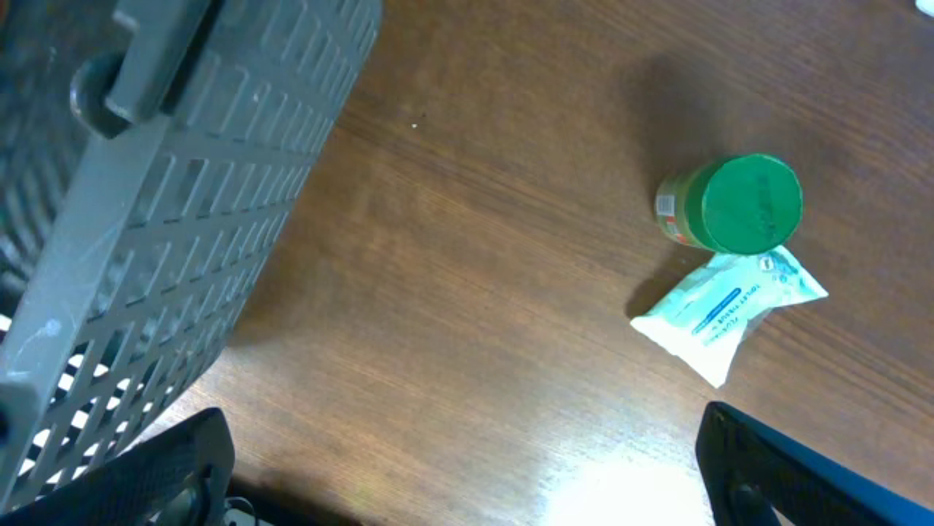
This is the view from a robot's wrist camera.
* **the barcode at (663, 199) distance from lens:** 367 mm.
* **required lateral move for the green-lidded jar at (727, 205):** Right.
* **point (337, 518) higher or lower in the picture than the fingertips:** Lower.
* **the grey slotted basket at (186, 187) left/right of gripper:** Left.
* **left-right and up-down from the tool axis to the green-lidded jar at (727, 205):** Right by 167 mm, down by 28 mm.
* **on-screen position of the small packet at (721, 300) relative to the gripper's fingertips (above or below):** Above.
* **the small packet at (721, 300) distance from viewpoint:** 358 mm.
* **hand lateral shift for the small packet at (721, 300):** Right by 191 mm.
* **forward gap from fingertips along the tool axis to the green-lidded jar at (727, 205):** 220 mm.
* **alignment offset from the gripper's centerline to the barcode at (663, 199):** Right by 150 mm, down by 44 mm.
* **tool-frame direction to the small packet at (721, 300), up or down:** Down.
